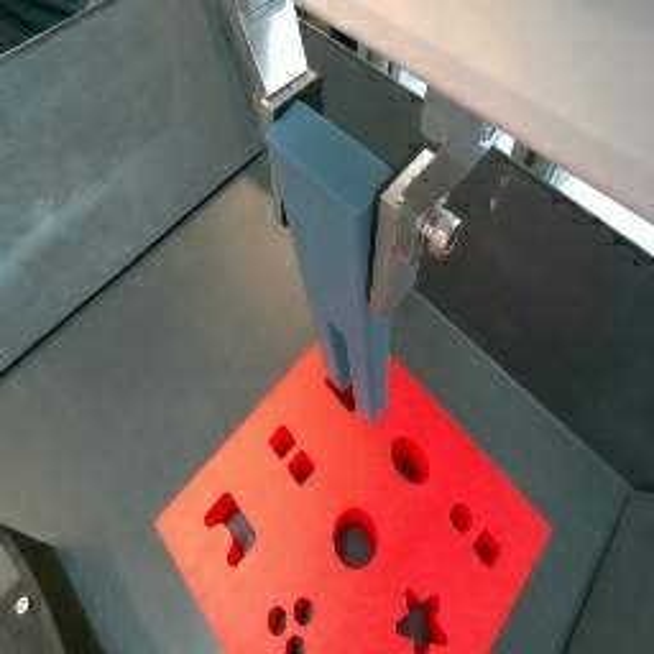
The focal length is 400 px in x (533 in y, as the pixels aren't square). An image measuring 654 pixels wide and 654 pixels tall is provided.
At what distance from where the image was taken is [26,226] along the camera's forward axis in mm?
446

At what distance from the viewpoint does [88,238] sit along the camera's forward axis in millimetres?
475

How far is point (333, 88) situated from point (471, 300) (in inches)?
8.99

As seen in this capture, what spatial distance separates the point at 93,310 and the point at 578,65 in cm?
51.7

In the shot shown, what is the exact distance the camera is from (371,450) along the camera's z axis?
1.139 feet

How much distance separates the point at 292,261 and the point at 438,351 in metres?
0.192

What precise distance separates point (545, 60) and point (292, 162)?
72 mm

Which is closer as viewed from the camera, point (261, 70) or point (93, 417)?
point (261, 70)

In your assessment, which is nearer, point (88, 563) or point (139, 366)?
point (88, 563)

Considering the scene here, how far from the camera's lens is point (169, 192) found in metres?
0.520

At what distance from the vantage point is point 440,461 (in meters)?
0.342

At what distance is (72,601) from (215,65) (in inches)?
19.46

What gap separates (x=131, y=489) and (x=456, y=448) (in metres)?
0.306

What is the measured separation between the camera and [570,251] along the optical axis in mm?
318

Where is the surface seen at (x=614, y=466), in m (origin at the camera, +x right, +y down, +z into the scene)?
(0.285, 0.101, 0.381)

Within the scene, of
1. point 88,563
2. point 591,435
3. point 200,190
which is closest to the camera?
point 88,563

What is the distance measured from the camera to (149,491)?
0.384 m

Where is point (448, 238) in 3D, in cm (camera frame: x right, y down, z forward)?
(3.3, -1.7, 10.2)

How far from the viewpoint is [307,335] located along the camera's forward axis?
45.2cm

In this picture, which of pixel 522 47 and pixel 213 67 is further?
pixel 213 67

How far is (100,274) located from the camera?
48.2 centimetres

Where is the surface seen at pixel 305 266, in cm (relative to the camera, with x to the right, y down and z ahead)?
(-0.6, -1.8, 15.9)

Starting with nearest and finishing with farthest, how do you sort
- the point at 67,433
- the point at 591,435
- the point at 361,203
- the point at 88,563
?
the point at 361,203 → the point at 88,563 → the point at 591,435 → the point at 67,433
